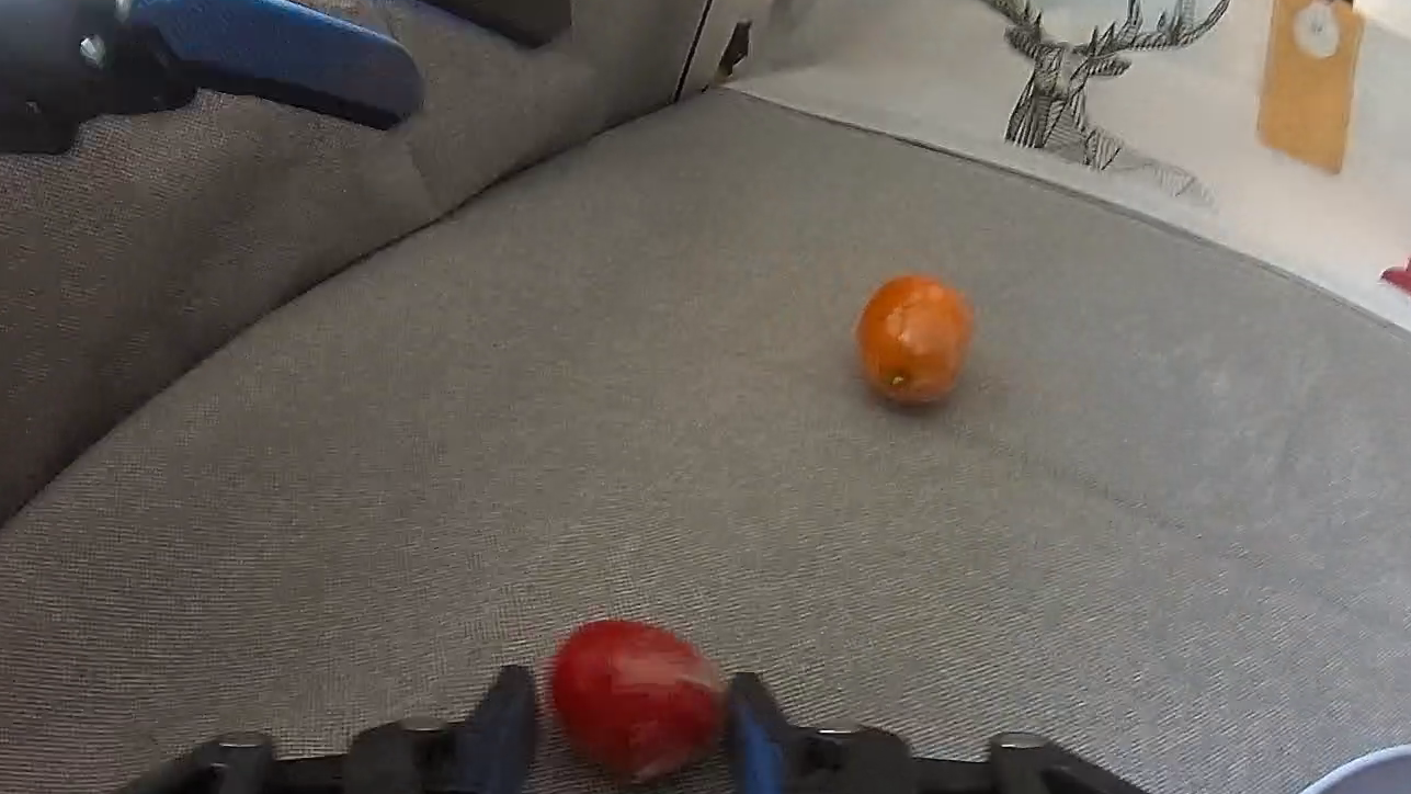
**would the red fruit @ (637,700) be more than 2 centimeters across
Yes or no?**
Yes.

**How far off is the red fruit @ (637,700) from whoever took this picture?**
Roughly 13.7 centimeters.

